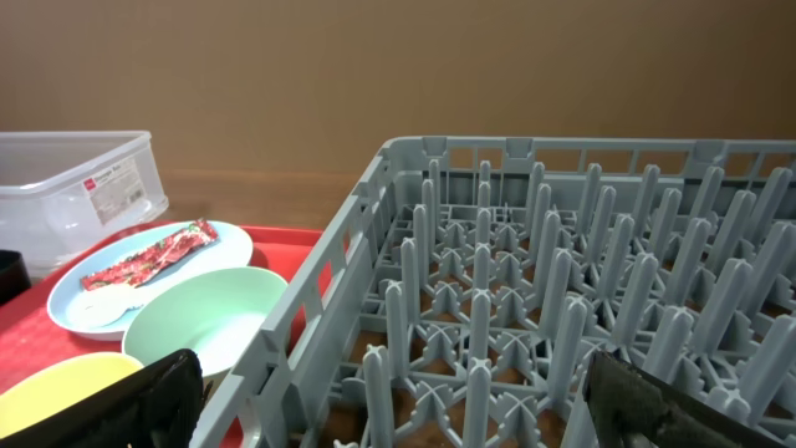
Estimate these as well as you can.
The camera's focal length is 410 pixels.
A person stands in front of the camera, facing it. Which of their hands, right or left, is nearer to the red serving tray @ (37, 344)? Format: JSON -> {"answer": "right"}
Suppose the picture is shown in a mirror. Does the red wrapper then appear on the right? Format: JSON -> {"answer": "yes"}
